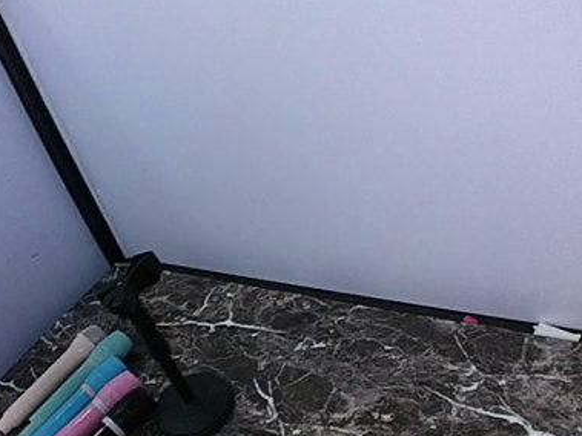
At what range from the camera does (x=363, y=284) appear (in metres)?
0.78

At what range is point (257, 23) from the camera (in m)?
0.60

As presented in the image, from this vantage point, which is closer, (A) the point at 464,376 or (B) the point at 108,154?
(A) the point at 464,376

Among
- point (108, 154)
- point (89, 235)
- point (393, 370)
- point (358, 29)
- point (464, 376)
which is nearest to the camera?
point (358, 29)

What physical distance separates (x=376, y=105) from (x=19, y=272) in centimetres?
72.0

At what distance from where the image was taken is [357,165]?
66.0 centimetres

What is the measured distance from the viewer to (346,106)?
61.7 cm

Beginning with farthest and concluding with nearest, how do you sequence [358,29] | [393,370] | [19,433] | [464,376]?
1. [19,433]
2. [393,370]
3. [464,376]
4. [358,29]

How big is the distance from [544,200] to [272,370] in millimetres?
407

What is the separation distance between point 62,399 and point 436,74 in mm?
660

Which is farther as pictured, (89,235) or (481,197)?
(89,235)

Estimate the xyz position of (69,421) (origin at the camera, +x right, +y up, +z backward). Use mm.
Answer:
(-305, -287, -654)

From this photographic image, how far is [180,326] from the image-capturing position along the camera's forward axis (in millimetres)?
814

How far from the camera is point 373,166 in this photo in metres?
0.65

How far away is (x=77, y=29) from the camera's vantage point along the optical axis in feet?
2.45

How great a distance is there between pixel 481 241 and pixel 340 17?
0.31m

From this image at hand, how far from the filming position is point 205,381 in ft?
2.23

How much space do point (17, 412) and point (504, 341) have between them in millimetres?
705

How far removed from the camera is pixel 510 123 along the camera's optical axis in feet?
1.73

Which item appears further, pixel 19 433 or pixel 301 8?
pixel 19 433

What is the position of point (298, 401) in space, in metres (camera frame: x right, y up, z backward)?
(0.014, -0.227, -0.631)

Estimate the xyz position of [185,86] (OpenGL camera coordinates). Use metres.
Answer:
(-0.145, 0.186, -0.717)

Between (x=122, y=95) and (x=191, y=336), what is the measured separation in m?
0.40
